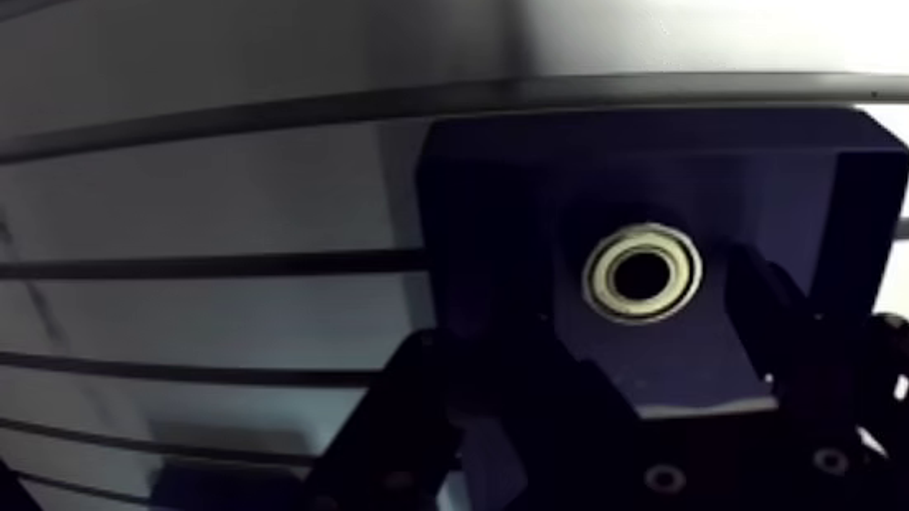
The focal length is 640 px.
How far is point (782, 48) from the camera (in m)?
0.159
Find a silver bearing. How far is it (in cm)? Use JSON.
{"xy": [640, 279], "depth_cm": 18.0}
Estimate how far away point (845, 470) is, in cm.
7.8
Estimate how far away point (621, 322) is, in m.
0.198
